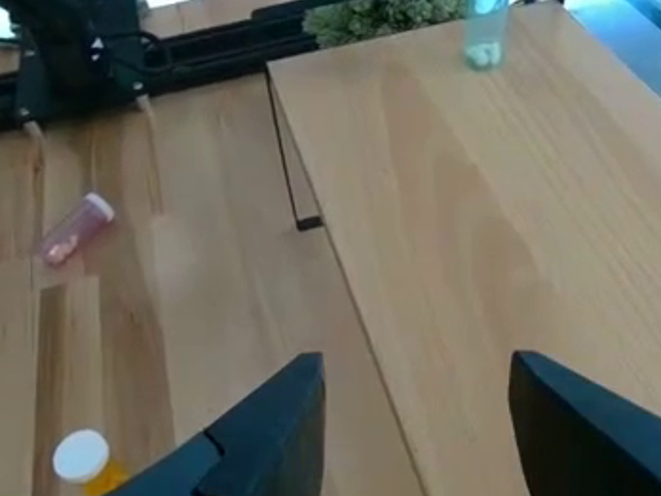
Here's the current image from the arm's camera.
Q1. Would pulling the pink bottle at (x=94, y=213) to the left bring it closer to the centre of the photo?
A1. No.

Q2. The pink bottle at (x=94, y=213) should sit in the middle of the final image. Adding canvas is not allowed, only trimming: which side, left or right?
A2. Right.

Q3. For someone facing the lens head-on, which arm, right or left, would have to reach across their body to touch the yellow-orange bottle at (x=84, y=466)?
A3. Left.

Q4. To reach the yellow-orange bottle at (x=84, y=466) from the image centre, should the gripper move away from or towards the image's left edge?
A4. Towards.

